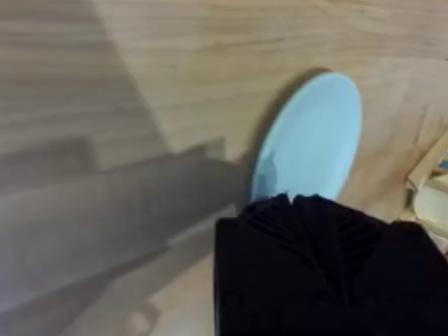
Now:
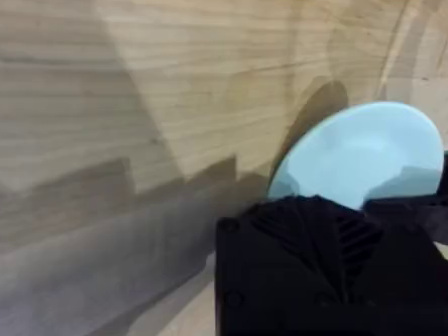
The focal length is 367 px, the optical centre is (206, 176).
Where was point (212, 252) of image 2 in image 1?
[198, 223]
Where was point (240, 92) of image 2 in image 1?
[210, 66]
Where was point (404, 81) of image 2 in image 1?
[419, 61]
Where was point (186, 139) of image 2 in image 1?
[154, 110]
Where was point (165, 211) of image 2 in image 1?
[141, 177]
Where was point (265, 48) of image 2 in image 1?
[234, 25]
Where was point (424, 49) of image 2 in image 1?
[443, 28]
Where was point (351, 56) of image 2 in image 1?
[343, 33]
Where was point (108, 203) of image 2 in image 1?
[79, 164]
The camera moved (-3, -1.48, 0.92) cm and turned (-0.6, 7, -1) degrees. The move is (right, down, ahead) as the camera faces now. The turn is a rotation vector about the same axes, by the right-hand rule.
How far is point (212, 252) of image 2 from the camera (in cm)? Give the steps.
Match in image 1: (198, 223)
Lens distortion: small
With the camera's turn undone = (198, 223) rotated by (0.6, -7, 1) degrees = (152, 219)
Parallax in x = 152 − 212 = -60 px
Pixels from centre = 152 − 206 = -54 px
Depth = (focal length × move right − pixels from centre × move ahead) / parallax = (367 × (-3) − (-54) × 0.92) / (-60) = (-1101 − (-49.68)) / (-60) = -1051.32 / (-60) = 17.5 cm
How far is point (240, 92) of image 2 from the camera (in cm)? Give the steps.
Match in image 1: (210, 66)
Lens distortion: small
With the camera's turn undone = (210, 66) rotated by (0.6, -7, 1) degrees = (167, 61)
Parallax in x = 167 − 240 = -73 px
Pixels from centre = 167 − 206 = -39 px
Depth = (focal length × move right − pixels from centre × move ahead) / parallax = (367 × (-3) − (-39) × 0.92) / (-73) = (-1101 − (-35.88)) / (-73) = -1065.12 / (-73) = 14.6 cm
